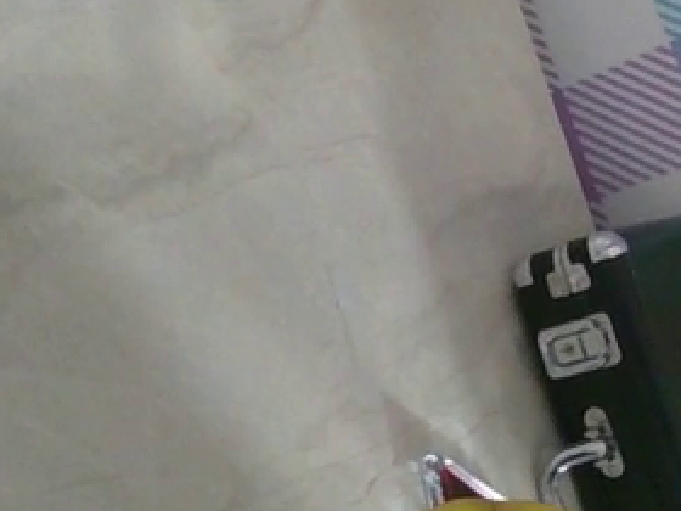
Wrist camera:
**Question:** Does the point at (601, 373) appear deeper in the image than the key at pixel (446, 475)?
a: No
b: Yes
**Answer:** b

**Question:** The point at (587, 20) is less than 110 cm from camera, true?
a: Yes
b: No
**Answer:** a

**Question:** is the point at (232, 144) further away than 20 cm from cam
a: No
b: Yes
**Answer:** b

